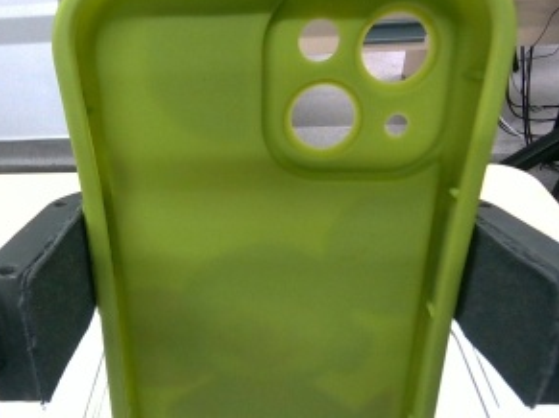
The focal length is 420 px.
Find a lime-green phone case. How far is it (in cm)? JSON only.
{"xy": [273, 227], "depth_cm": 8.2}
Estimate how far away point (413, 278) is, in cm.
8.5
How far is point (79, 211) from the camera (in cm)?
7.9
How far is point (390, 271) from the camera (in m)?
0.09
